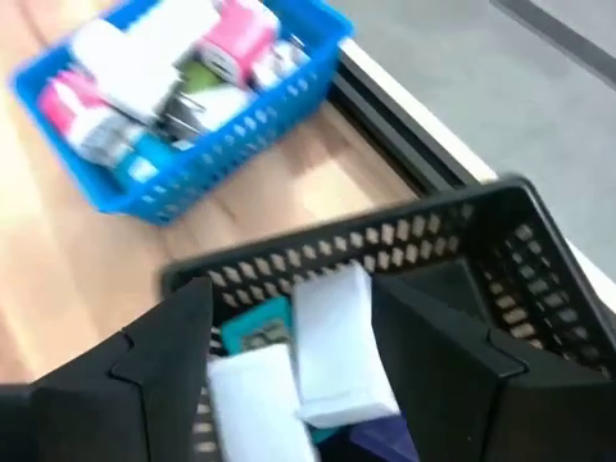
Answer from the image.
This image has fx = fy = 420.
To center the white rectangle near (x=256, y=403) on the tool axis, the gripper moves 1 centimeter left and 7 centimeters down.
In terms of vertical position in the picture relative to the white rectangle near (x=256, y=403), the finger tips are further up.
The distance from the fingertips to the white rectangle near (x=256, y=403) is 7 centimeters.
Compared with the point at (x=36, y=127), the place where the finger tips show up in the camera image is lower.
